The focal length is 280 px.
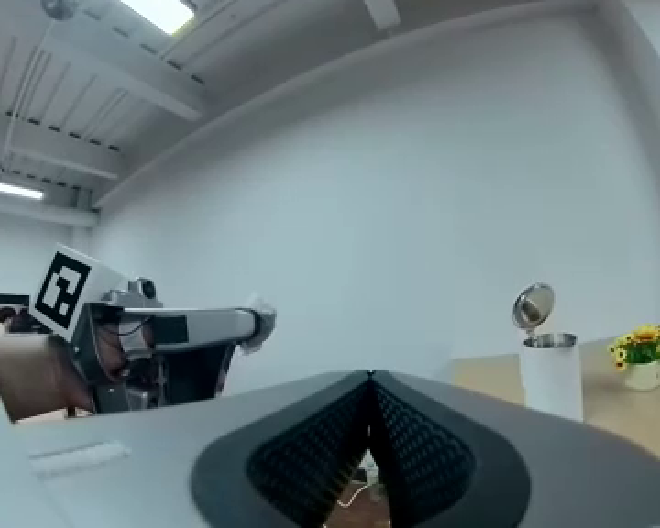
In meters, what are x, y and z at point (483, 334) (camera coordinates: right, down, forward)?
(0.725, 0.354, 1.194)

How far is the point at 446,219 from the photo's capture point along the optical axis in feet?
4.24

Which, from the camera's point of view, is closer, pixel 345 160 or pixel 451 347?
pixel 451 347

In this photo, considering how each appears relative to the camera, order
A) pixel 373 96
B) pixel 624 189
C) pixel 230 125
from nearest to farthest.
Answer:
pixel 624 189 < pixel 373 96 < pixel 230 125

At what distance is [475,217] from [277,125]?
151.2 cm

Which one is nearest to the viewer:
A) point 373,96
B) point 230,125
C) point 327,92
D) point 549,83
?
point 549,83

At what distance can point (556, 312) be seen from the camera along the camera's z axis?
101.4cm

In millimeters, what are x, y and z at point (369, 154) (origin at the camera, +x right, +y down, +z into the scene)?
(220, -634, 1515)

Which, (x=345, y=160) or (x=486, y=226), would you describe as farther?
(x=345, y=160)

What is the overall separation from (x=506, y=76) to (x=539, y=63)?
211 millimetres

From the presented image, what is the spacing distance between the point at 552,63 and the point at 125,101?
3455 millimetres

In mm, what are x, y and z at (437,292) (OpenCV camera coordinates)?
(532, 149, 1316)

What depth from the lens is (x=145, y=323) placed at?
189mm

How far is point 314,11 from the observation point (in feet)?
4.86

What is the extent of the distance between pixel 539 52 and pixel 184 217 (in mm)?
2947

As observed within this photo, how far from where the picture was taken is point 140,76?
1.60 m

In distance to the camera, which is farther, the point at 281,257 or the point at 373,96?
the point at 281,257

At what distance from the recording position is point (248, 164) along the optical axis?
2018 millimetres

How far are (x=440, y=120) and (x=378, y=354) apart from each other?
133.5cm

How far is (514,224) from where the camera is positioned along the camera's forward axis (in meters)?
1.12

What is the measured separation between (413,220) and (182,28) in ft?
6.96

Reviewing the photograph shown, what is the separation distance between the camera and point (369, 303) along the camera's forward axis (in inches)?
59.12

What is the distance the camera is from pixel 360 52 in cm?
145.5
